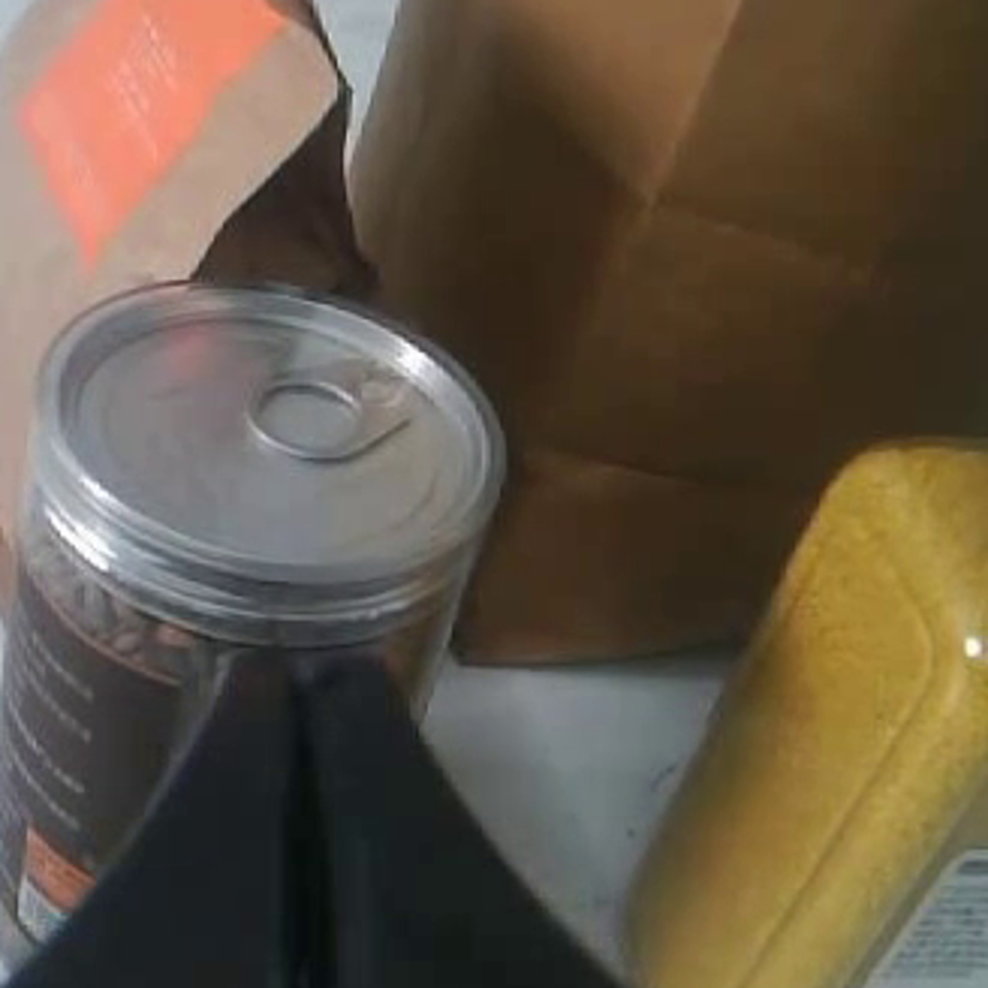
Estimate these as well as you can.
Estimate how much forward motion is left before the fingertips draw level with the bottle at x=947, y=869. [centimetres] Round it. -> about 8 cm
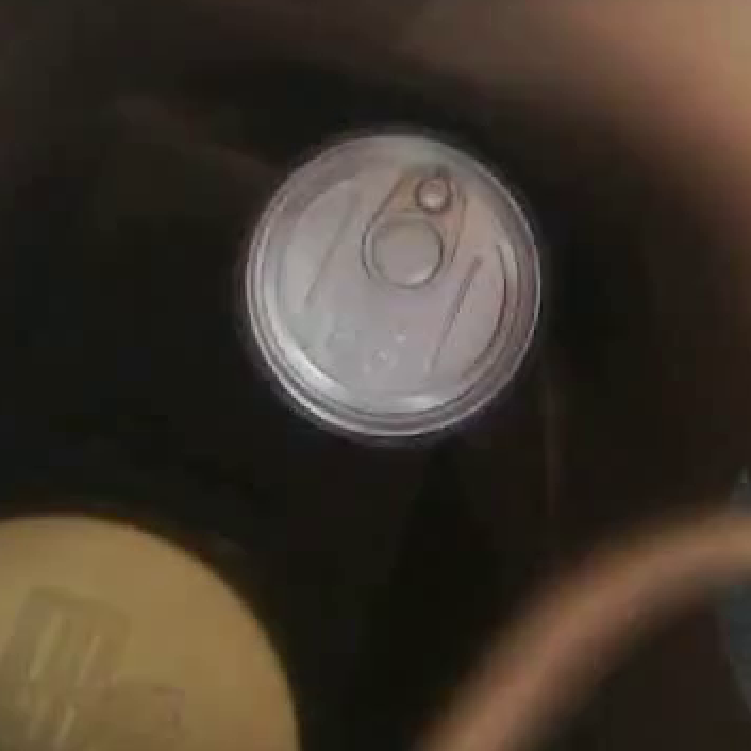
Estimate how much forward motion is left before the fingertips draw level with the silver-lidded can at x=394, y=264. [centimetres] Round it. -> about 12 cm
